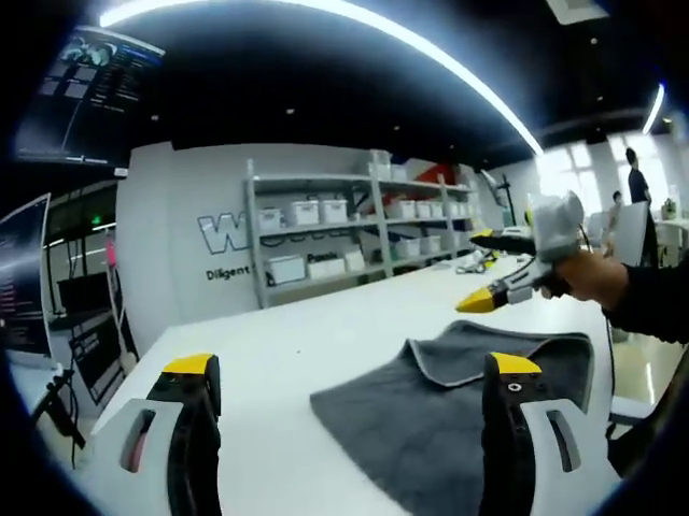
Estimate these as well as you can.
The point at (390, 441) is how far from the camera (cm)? around 18.5 cm
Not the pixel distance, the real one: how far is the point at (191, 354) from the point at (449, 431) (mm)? around 648 mm
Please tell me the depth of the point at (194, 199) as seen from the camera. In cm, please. around 221.5 cm
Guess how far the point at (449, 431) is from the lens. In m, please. around 0.177 m
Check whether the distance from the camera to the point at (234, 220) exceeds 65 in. yes
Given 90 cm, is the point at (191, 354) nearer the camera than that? yes
